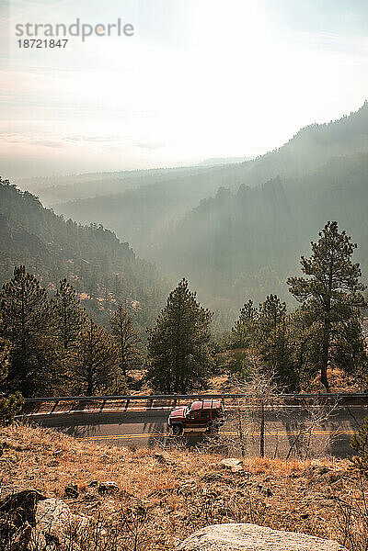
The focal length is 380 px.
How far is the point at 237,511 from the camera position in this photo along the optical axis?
827 cm

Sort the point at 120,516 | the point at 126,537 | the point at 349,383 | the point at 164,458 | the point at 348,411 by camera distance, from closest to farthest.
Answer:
the point at 126,537
the point at 120,516
the point at 164,458
the point at 348,411
the point at 349,383

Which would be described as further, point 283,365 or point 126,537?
point 283,365

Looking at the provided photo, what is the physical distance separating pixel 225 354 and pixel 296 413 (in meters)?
20.7

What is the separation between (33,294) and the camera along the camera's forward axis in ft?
87.5

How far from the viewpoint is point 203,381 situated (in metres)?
28.9

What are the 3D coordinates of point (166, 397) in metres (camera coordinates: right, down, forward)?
(-1.08, 7.76, 23.91)

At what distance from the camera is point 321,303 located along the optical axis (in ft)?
83.0

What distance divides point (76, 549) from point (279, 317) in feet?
84.7

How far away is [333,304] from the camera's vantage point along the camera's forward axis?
2519 centimetres

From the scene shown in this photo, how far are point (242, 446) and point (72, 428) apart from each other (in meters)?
9.98

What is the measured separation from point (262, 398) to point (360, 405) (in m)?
10.4

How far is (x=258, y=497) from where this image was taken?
10570mm

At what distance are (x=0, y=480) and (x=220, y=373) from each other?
36285mm

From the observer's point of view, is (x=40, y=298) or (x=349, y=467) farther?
(x=40, y=298)

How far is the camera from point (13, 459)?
44.0 feet

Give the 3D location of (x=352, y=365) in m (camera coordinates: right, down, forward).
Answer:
(10.50, 5.58, 23.36)

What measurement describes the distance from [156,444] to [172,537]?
10.6 m

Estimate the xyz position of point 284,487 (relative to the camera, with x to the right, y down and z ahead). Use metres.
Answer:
(3.12, 6.57, 11.64)

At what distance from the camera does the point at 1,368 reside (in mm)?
14875

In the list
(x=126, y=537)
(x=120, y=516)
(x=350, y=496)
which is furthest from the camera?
(x=350, y=496)

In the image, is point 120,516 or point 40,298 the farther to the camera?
point 40,298

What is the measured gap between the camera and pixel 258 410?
1728cm
